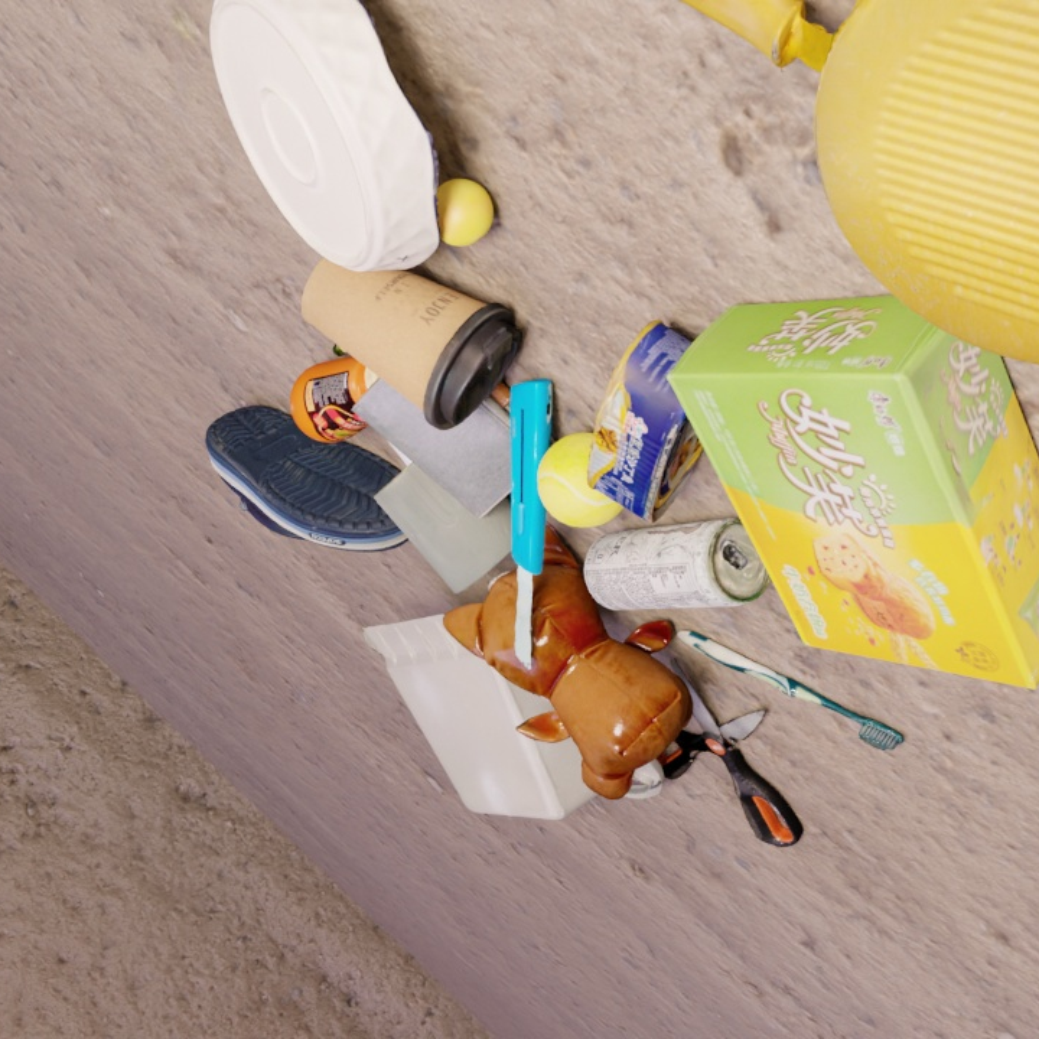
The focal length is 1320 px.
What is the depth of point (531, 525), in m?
0.944
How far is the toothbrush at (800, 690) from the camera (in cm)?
97.6
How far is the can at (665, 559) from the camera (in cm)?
91.6
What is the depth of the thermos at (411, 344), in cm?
88.9
